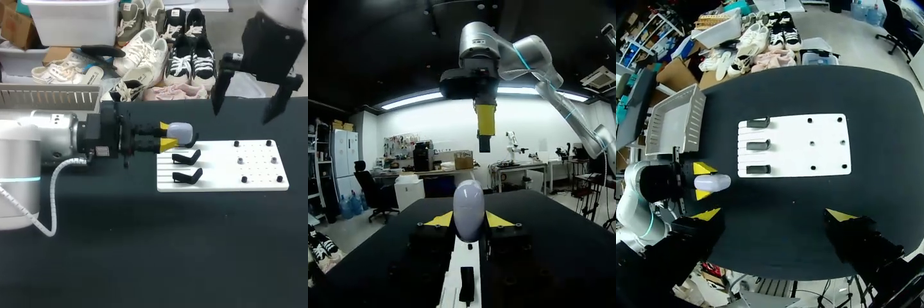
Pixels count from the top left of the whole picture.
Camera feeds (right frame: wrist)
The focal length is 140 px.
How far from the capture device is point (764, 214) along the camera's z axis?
0.344 metres

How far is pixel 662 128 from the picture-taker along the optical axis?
51.9cm

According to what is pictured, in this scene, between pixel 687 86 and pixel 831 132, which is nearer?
pixel 831 132

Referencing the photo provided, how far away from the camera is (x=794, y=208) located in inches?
12.84

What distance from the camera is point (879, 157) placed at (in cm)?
28.0

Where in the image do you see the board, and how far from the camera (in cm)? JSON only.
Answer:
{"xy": [823, 150], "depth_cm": 31.7}

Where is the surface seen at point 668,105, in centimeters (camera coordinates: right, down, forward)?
(-47.0, -23.4, 46.6)

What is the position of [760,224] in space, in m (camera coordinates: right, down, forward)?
(-0.029, 0.197, 0.344)

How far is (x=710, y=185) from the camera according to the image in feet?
0.560

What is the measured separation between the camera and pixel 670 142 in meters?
0.483

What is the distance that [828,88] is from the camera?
1.106 feet

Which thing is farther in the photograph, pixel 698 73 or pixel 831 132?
pixel 698 73

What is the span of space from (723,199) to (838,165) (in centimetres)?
34.2

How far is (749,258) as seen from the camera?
339 mm

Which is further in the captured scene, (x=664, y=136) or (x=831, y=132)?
(x=664, y=136)

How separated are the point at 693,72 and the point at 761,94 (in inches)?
53.21

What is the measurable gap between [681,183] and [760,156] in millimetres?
208

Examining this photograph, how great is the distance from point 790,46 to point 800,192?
0.790 meters
